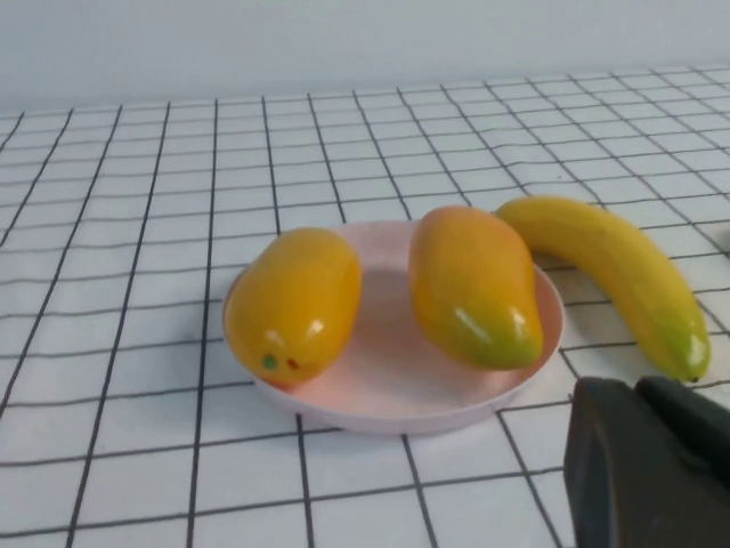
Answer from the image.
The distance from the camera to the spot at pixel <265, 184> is 0.555 m.
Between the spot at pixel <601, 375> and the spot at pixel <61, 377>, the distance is 0.281 m.
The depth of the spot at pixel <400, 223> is 0.453 m.
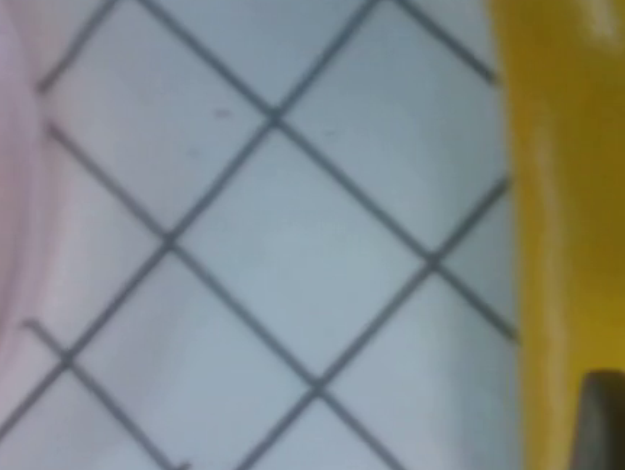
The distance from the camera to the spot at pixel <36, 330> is 0.236 m.
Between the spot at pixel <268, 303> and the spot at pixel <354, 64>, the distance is 0.063 m.
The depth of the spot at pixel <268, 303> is 0.218 m.
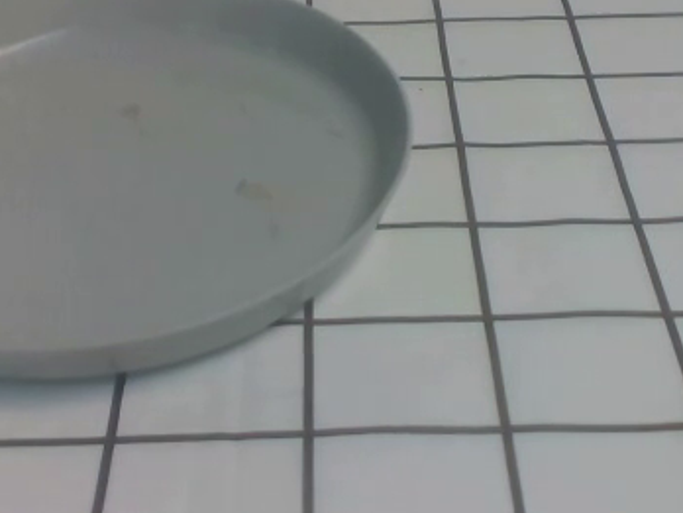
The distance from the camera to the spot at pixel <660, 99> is 0.412 m.
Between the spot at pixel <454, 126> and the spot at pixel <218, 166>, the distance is 0.082 m.
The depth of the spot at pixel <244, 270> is 0.342 m.
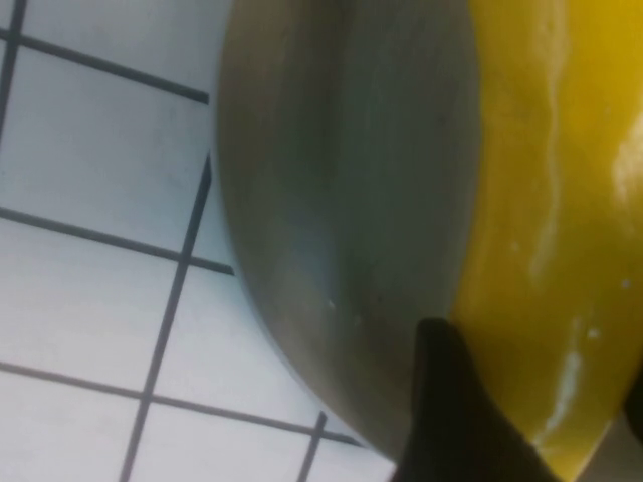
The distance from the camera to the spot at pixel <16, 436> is 0.159 m.
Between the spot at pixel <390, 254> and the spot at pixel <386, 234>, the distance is 0.005 m.
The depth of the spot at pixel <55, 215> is 0.147 m.
